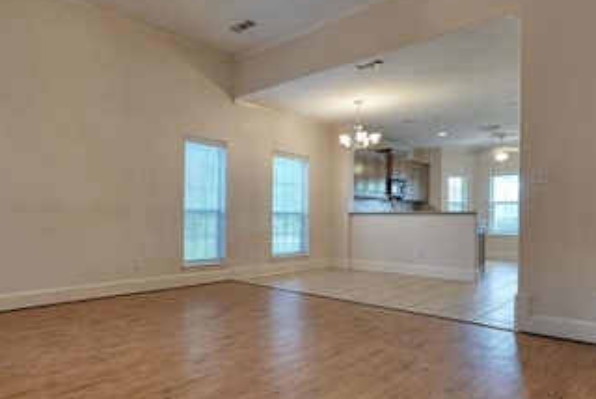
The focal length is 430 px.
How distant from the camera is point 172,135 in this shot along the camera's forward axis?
5363mm

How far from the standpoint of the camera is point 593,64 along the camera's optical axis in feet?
12.5

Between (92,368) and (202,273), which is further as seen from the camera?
(202,273)

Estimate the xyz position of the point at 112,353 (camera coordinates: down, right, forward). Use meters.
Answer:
(1.07, -1.30, 2.68)

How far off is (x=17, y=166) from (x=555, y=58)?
476cm

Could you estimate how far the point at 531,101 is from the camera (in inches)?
158

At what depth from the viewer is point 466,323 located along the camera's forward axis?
4158mm

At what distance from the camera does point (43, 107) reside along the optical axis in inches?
156

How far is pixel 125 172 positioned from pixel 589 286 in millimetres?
4414

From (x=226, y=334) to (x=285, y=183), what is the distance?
440 cm

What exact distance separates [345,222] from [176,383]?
6.24 metres

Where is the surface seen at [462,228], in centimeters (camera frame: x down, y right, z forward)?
(48, 234, 722)

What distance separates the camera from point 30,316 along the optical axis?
3.47 m

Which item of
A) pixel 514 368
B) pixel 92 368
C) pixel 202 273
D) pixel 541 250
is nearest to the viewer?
pixel 92 368

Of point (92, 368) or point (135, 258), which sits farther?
point (135, 258)

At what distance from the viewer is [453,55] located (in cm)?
509

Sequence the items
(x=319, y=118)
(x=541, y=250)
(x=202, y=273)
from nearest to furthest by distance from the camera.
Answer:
(x=541, y=250), (x=202, y=273), (x=319, y=118)

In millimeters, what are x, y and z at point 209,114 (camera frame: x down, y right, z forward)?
(-1173, -1323, 5908)

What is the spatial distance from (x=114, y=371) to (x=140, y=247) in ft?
8.87

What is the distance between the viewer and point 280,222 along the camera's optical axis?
289 inches

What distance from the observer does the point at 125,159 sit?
4.76 meters

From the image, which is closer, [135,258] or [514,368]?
[514,368]

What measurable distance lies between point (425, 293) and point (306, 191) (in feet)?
9.43
